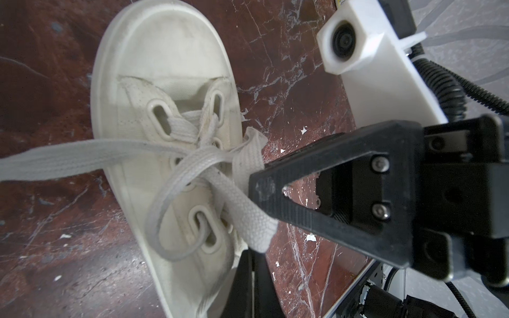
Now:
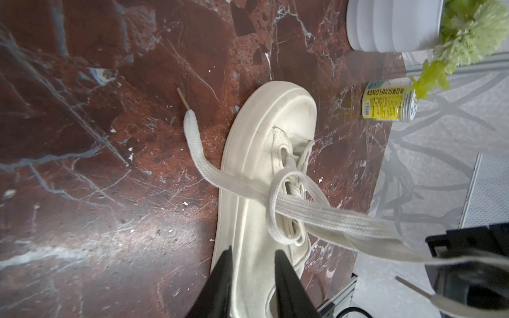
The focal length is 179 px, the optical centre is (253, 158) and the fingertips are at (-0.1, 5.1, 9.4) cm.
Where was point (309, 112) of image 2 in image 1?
[185, 31]
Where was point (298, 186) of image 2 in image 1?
[197, 160]
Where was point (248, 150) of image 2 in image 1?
[101, 130]
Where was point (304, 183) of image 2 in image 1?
[215, 152]
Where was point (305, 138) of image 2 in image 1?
[201, 78]
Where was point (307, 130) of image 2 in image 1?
[196, 62]
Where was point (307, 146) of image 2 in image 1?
[210, 88]
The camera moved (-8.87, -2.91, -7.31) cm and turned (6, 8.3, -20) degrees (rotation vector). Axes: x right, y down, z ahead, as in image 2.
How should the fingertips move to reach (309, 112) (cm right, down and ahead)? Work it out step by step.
Match in image 1: (185, 31)
Lens distortion: small
Without the rotation = (185, 31) rotated by (-6, -8.3, 20) degrees = (205, 33)
Shift in x = 205 - 309 = -104 px
Pixels from centre = 205 - 253 = -48 px
Depth = (focal length × move right - pixels from centre × move ahead) / shift = (179 × (-8.87) - (-48) × (-7.31)) / (-104) = (-1587.73 - 350.88) / (-104) = -1938.61 / (-104) = 18.6 cm
Right of the camera ≈ 5.8 cm
Down from the camera ≈ -4.4 cm
From the fingertips = (right, down, depth) - fingertips = (5.8, -4.4, 18.6) - (-0.1, 5.1, 9.4) = (5.9, -9.5, 9.2) cm
Between the fingers? no
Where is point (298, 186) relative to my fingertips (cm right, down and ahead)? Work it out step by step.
Match in image 1: (197, 160)
Lens distortion: small
Without the rotation = (197, 160) rotated by (-6, -8.3, 20) degrees = (167, 154)
Shift in x = 167 - 298 = -131 px
Pixels from centre = 167 - 253 = -86 px
Depth = (focal length × move right - pixels from centre × move ahead) / shift = (179 × (-8.87) - (-86) × (-7.31)) / (-131) = (-1587.73 - 628.66) / (-131) = -2216.39 / (-131) = 16.9 cm
Right of the camera ≈ 4.2 cm
Down from the camera ≈ 2.5 cm
From the fingertips = (right, down, depth) - fingertips = (4.2, 2.5, 16.9) - (-0.1, 5.1, 9.4) = (4.3, -2.6, 7.5) cm
Between the fingers? no
